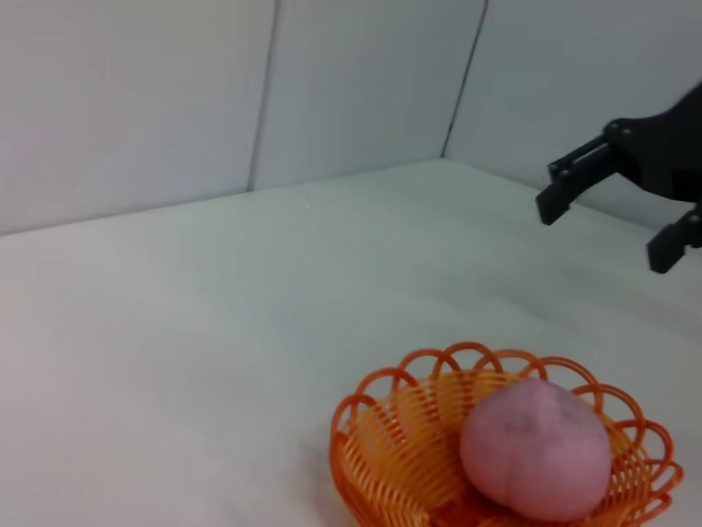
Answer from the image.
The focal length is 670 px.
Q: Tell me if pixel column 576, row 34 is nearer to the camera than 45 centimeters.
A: No.
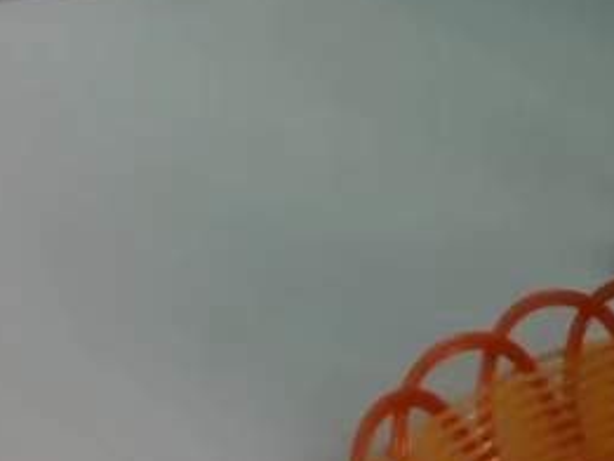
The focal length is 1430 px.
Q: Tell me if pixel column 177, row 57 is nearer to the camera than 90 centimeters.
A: Yes.
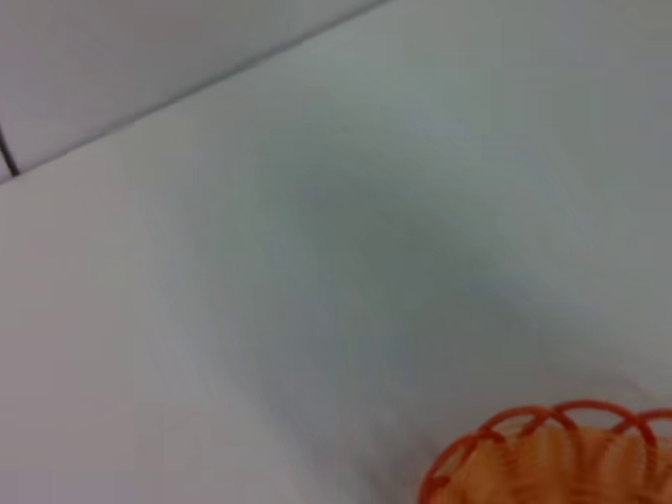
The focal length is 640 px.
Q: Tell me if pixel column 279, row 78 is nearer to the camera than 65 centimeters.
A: Yes.
